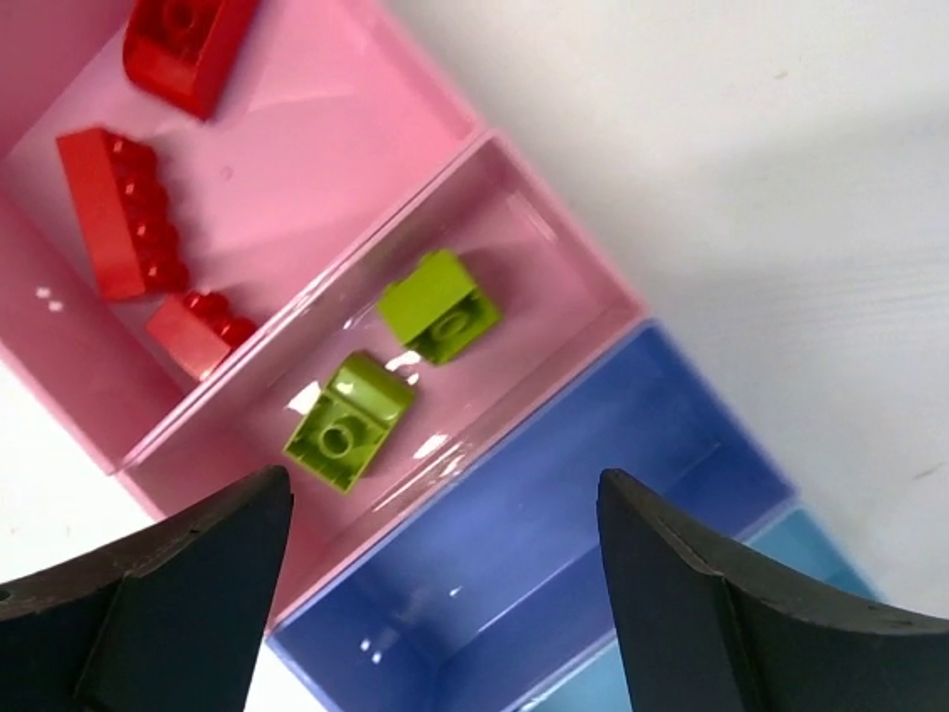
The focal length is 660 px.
If I drag the lime green lego at (435, 311) straight away from the red lego at (118, 193), which way does it move in the image, right or left?
right
If objects were handed over in order from the top of the image to the bottom, which of the lime green lego at (435, 311) or the red lego at (118, 193) would be handed over last?
the lime green lego
From the camera's view, the red lego at (118, 193) is not on which side of the lime green lego at (435, 311): left or right?
right
